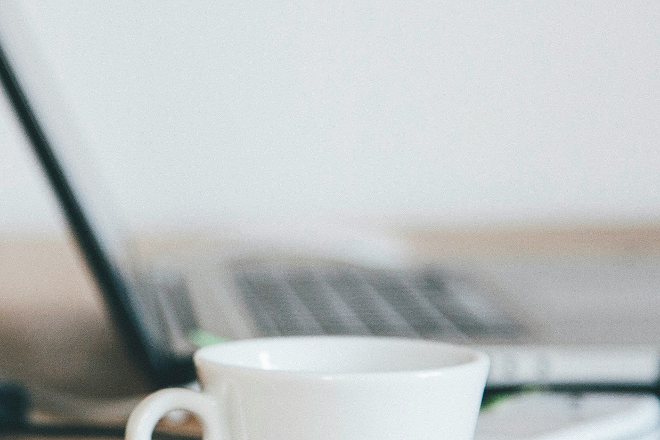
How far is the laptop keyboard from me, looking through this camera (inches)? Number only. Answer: 26.4
